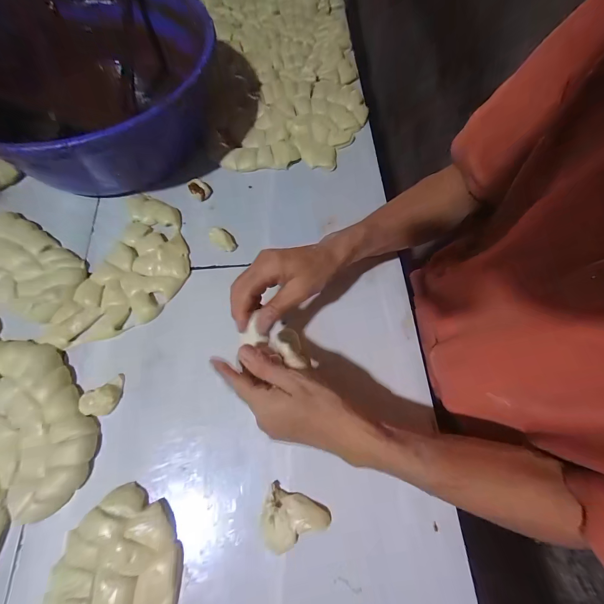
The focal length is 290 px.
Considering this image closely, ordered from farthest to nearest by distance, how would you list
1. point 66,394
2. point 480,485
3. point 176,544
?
point 66,394, point 176,544, point 480,485

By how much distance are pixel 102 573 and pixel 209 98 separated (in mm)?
730

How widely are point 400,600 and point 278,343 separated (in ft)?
1.852

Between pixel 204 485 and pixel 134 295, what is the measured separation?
48.1 centimetres

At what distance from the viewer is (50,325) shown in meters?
0.415

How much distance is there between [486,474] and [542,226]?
0.688 ft

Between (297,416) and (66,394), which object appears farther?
(66,394)

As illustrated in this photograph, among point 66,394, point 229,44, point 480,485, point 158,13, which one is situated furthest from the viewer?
point 229,44

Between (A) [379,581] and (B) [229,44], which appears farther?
(B) [229,44]

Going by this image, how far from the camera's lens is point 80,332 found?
415 millimetres

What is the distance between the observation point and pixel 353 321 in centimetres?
42.4

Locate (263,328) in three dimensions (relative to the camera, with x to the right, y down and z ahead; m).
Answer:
(-0.040, 0.028, 0.305)

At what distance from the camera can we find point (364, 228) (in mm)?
345

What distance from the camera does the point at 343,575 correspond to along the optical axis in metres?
0.587

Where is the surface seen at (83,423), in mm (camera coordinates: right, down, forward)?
(-272, 151, 365)

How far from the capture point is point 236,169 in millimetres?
527

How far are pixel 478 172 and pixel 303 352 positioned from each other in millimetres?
307

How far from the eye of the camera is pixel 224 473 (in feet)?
2.237

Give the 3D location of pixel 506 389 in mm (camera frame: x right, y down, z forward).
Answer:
(193, 82, 276)

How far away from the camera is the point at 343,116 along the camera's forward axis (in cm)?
57.8

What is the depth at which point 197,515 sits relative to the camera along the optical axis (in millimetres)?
625

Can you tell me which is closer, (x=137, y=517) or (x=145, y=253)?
(x=137, y=517)

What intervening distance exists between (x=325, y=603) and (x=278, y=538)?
1.268 feet
